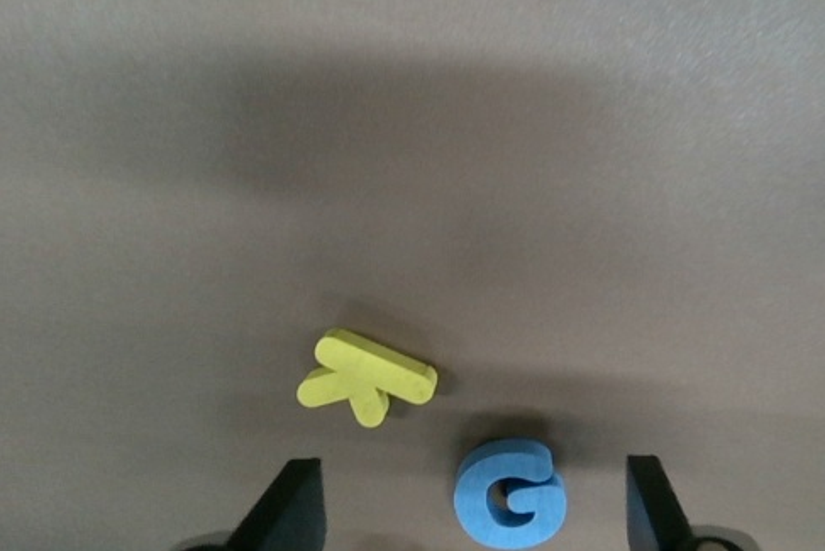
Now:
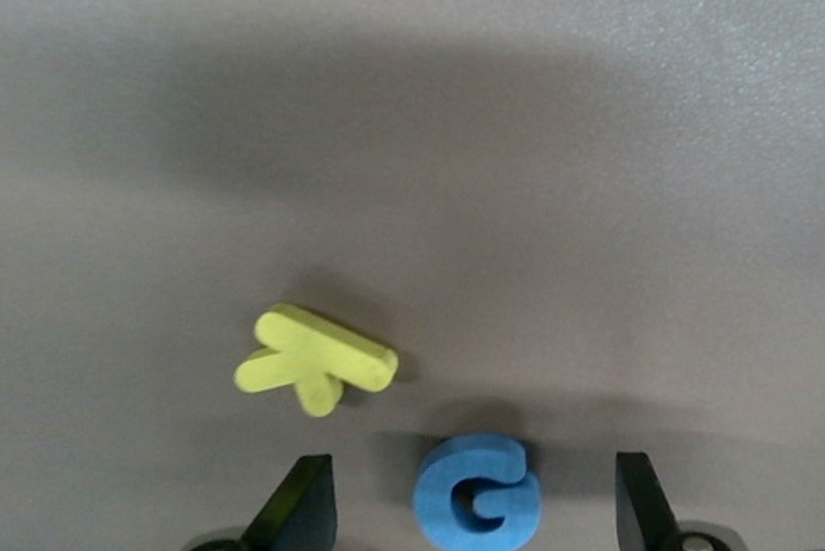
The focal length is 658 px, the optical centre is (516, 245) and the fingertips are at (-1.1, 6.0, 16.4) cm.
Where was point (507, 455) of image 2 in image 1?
[536, 457]
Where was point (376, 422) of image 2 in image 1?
[420, 430]
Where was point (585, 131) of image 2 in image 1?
[592, 139]
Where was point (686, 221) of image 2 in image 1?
[689, 221]
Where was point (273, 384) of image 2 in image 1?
[330, 399]
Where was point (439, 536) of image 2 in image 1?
[477, 530]
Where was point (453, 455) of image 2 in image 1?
[488, 458]
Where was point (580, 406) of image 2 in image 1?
[599, 409]
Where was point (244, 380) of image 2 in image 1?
[305, 397]
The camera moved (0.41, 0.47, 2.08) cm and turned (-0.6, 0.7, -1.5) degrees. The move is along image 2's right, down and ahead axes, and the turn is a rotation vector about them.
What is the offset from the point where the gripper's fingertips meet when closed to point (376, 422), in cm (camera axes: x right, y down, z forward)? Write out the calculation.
Match in image 1: (420, 430)
Lens distortion: small
Without the rotation = (420, 430) rotated by (0.6, -0.7, 1.5) degrees = (407, 420)
Shift in x = 407 − 376 = 31 px
Pixels from centre = 407 − 516 = -109 px
Depth = (focal length × move right − pixels from centre × move ahead) ÷ shift = (658 × 0.41 − (-109) × 2.08) ÷ 31 = (269.78 − (-226.72)) ÷ 31 = 496.5 ÷ 31 = 16.0 cm
Right of the camera = (x − centre x) × depth ÷ focal length = (376 − 516) × 16.0 ÷ 658 = -3.4 cm
Down from the camera = (y − centre y) × depth ÷ focal length = (422 − 245) × 16.0 ÷ 658 = 4.3 cm
Offset = (right, down, depth) − fingertips = (-3.4, 4.3, 16.0) − (-1.1, 6.0, 16.4) = (-2.3, -1.7, -0.4) cm
Is that point where the fingertips would close? maybe
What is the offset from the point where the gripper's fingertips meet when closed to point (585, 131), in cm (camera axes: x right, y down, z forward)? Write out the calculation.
Match in image 1: (592, 139)
Lens distortion: small
Without the rotation = (592, 139) rotated by (0.6, -0.7, 1.5) degrees = (587, 134)
Shift in y = 134 − 131 = 3 px, too small to triangulate
Depth ≈ 14.5 cm
Right of the camera = (x − centre x) × depth ÷ focal length = (585 − 516) × 14.5 ÷ 658 = 1.5 cm
Down from the camera = (y − centre y) × depth ÷ focal length = (131 − 245) × 14.5 ÷ 658 = -2.5 cm
Offset = (right, down, depth) − fingertips = (1.5, -2.5, 14.5) − (-1.1, 6.0, 16.4) = (2.6, -8.5, -1.9) cm
Is that point where the fingertips would close? no
